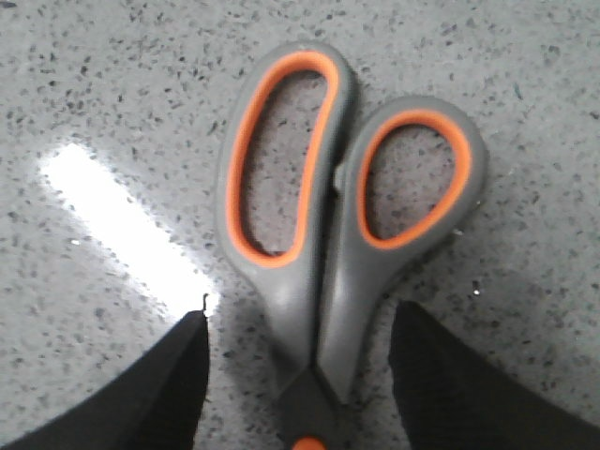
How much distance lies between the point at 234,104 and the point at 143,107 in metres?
0.033

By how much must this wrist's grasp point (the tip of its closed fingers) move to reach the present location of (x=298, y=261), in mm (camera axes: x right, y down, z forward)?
(-2, -19, 16)

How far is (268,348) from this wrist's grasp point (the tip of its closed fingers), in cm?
2.8

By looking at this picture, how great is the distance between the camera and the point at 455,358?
86mm

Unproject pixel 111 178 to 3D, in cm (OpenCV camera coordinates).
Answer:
(-6.1, -1.2, 14.6)

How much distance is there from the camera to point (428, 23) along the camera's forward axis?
0.493 feet

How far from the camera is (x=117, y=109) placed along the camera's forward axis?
0.485ft

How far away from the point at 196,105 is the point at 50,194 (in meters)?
0.054

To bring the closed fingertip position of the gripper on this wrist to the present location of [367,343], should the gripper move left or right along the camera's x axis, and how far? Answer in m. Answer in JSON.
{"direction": "right", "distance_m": 0.019}

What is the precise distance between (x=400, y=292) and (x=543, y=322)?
0.146 ft

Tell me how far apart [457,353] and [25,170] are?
5.39 inches

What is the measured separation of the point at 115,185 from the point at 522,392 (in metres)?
0.124

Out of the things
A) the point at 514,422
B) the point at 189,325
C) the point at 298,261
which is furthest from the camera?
the point at 298,261

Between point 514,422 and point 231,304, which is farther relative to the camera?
point 231,304

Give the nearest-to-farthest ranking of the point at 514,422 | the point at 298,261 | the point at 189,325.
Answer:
the point at 514,422
the point at 189,325
the point at 298,261

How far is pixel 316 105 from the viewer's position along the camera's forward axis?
148 mm

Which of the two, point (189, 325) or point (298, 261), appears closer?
point (189, 325)

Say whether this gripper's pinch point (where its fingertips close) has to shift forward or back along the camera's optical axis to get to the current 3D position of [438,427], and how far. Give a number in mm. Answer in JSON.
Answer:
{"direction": "back", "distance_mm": 31}

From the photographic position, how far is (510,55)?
14.9 centimetres

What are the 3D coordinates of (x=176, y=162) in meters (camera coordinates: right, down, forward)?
(-0.040, -0.017, 0.146)

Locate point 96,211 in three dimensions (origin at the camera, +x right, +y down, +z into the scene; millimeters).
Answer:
(-65, -1, 145)

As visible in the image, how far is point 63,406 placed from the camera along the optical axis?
14.0 centimetres

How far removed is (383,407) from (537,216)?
76 millimetres

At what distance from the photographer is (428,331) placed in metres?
0.096

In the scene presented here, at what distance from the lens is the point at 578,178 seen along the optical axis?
0.480 feet

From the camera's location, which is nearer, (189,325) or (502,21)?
(189,325)

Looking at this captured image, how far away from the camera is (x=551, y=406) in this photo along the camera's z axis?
0.231 ft
